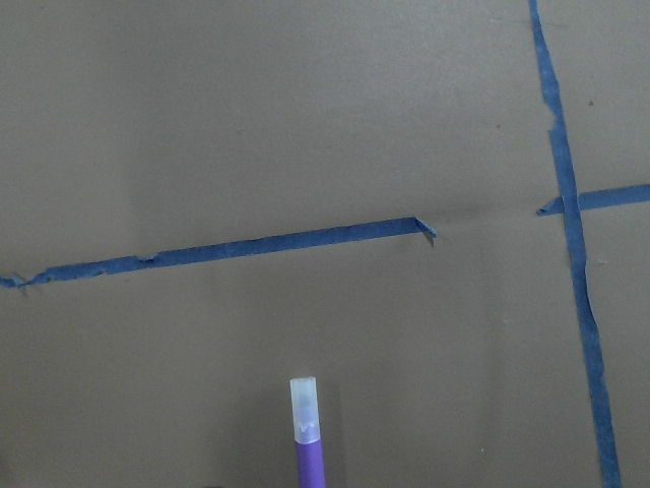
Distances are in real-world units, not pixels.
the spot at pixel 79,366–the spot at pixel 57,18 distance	240 millimeters.
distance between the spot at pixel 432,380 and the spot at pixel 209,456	148 millimeters.
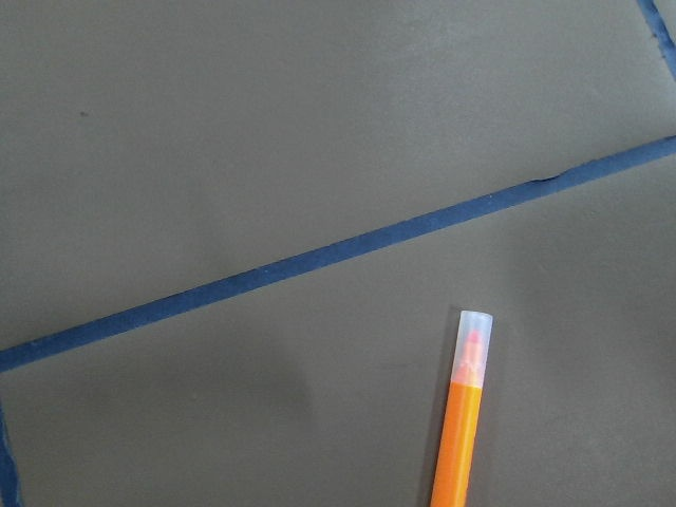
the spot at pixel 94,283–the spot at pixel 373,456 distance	163 millimeters.
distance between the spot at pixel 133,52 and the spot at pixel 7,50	67 millimeters.
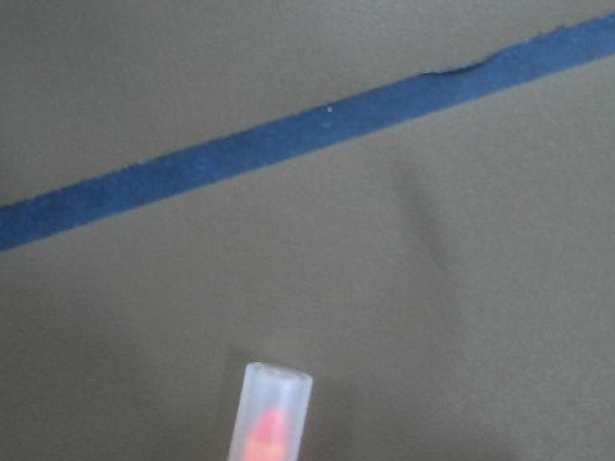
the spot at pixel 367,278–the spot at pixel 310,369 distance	27 millimeters.
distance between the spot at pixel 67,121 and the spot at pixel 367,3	80 millimeters.
